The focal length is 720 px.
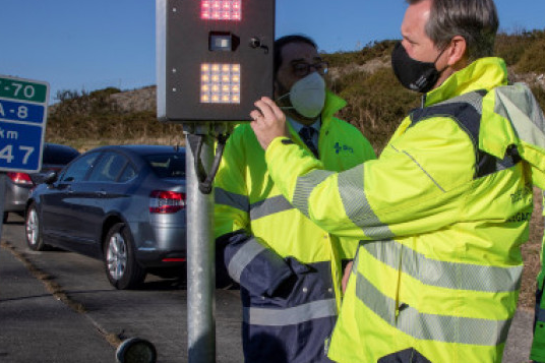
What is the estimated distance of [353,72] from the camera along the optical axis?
1539 inches

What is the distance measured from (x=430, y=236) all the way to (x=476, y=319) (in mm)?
265

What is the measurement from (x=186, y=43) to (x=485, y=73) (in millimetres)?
895

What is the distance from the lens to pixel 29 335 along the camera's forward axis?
5881 mm

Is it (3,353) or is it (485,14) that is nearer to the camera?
(485,14)

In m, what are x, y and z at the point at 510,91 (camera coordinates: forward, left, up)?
(2.02, -0.68, 0.26)

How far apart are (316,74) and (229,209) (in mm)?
655

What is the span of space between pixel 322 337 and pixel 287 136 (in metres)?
0.87

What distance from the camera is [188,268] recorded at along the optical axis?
7.82 feet

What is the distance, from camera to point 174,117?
2.24 meters

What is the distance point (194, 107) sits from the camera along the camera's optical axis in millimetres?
2218

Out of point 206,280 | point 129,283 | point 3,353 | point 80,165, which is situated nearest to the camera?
point 206,280

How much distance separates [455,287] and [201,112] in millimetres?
910

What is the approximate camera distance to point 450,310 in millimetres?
1971

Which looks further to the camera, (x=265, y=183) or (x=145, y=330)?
(x=145, y=330)

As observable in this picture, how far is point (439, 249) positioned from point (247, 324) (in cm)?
108

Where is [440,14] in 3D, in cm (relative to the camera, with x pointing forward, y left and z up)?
(212, -50, 49)

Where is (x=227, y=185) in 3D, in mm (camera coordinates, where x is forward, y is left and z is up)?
(2850, 175, -16)

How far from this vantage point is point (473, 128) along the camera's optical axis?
75.7 inches

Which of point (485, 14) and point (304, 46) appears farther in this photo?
point (304, 46)

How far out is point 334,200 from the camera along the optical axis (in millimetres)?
2033

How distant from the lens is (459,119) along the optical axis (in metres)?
1.93

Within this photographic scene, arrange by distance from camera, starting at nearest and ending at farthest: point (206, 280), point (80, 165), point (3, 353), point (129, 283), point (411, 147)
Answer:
point (411, 147)
point (206, 280)
point (3, 353)
point (129, 283)
point (80, 165)
